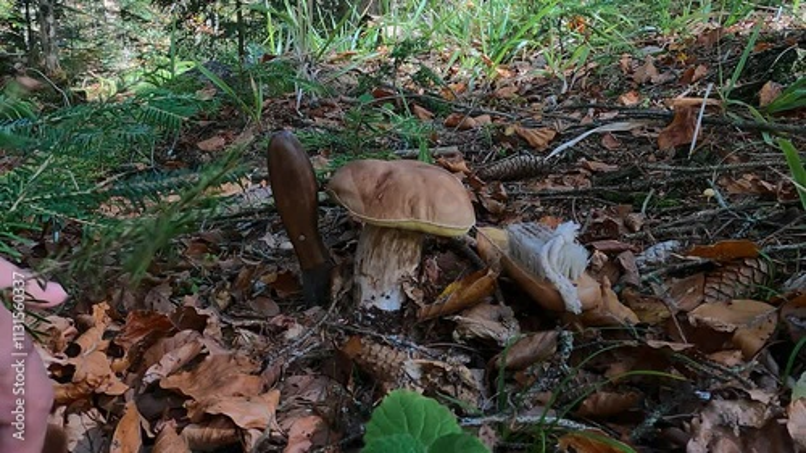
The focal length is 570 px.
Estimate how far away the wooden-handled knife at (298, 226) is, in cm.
39.7
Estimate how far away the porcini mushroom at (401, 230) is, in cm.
37.0
